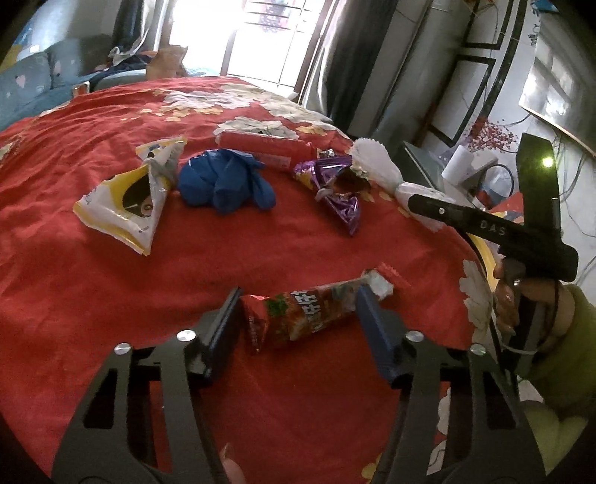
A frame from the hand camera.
I'd like the distance from the camera to the point at (292, 387). Answer in centimeters. Answer in JSON. -> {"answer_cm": 8.8}
How far into the scene is the point at (274, 101), counting from the camera (centimeters)? Answer in JSON. -> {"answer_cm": 40.4}
Which would the camera see as farther away: the point at (184, 239) or the point at (177, 339)? Answer in JSON. -> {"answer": "point at (184, 239)"}
What's the depth of the point at (342, 290) in this frame (centimeters)? Answer in JSON. -> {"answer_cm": 11.8}
